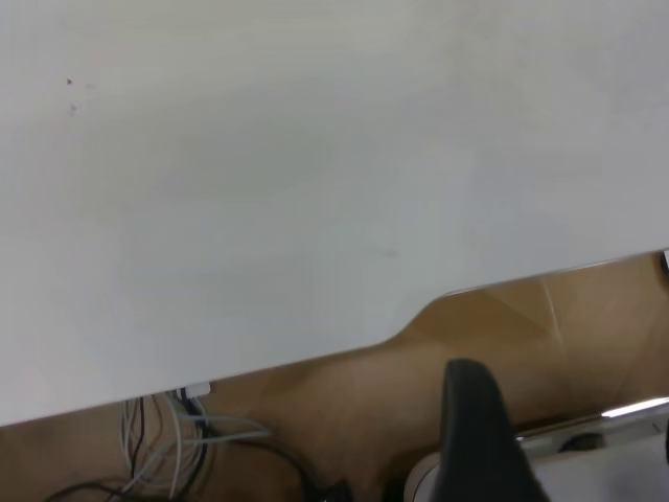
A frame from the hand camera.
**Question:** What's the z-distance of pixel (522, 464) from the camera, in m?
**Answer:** 0.087 m.

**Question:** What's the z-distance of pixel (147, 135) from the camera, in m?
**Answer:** 0.479 m.

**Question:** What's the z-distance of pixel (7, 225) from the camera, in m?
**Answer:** 0.468 m.

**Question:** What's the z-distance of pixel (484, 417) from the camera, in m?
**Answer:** 0.100 m.

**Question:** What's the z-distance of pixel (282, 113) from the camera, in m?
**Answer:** 0.483 m.

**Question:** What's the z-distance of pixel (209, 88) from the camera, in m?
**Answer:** 0.485 m.

